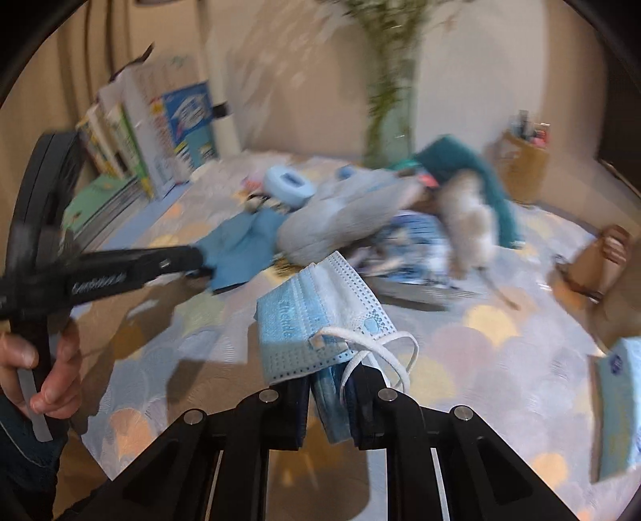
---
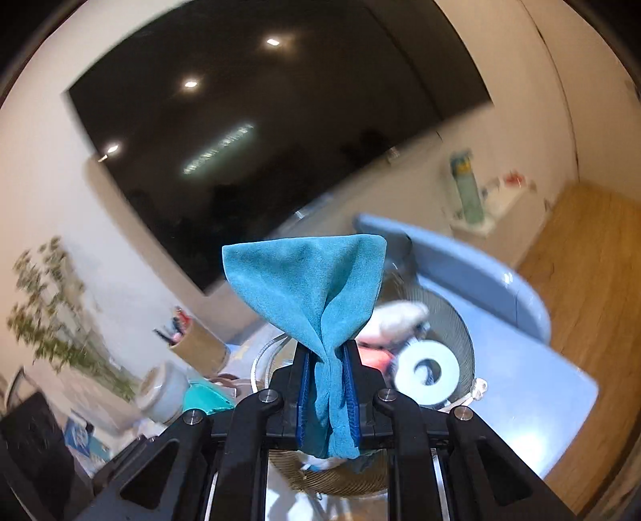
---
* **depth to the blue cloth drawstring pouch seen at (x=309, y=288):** 4.5 inches.
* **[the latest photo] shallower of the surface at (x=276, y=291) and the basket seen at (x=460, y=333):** The surface at (x=276, y=291).
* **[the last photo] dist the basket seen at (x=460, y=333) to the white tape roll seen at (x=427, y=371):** 2.1 inches.
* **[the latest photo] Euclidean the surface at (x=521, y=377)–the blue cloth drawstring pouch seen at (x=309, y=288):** 11.0 inches.
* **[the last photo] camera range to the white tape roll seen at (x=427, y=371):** 9.3 inches.
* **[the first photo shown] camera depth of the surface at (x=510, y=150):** 10.5 inches.
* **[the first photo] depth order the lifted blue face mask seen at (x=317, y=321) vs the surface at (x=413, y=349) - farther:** The surface at (x=413, y=349).
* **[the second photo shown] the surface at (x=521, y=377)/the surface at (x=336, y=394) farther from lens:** The surface at (x=521, y=377).
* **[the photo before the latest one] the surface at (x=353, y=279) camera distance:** 4.8 inches.
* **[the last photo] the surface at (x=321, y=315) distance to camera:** 4.5 inches.
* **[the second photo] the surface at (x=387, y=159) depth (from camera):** 17.9 inches.
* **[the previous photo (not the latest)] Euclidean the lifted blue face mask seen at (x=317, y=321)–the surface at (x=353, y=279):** 1.2 inches.
